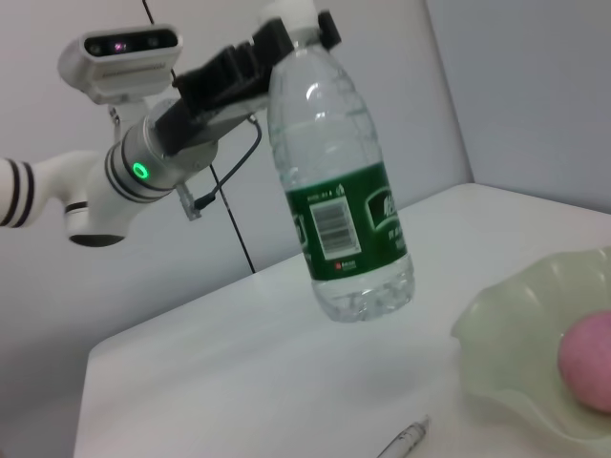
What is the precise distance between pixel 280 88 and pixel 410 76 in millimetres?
554

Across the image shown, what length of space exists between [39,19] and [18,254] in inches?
11.13

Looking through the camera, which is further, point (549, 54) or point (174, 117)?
point (549, 54)

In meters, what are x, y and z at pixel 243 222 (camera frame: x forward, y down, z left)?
(0.825, -0.011, 0.097)

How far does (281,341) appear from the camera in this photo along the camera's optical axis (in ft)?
1.987

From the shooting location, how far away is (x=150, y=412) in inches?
21.96

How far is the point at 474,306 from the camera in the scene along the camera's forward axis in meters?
0.435

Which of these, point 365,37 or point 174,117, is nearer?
point 174,117

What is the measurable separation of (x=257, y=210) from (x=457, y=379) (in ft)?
1.464

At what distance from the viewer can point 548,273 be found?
17.96 inches

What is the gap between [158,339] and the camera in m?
0.717

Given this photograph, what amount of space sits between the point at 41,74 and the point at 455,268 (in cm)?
53.4

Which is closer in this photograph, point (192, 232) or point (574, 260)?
point (574, 260)

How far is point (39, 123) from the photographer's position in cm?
70.5

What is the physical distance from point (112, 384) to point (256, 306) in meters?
0.182

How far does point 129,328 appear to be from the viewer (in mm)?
784

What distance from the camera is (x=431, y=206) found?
83.5 centimetres

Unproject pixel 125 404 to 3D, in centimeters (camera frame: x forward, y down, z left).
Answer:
(59.0, 17.6, 18.9)

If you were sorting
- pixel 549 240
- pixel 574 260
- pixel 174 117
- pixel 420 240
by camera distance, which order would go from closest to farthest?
1. pixel 174 117
2. pixel 574 260
3. pixel 549 240
4. pixel 420 240

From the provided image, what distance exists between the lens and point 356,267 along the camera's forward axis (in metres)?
0.322

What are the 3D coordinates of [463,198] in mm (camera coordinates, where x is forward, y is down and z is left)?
(821, -45, -215)

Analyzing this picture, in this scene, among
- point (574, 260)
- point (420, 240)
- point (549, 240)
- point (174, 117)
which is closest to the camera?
point (174, 117)

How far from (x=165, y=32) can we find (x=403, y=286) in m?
0.247
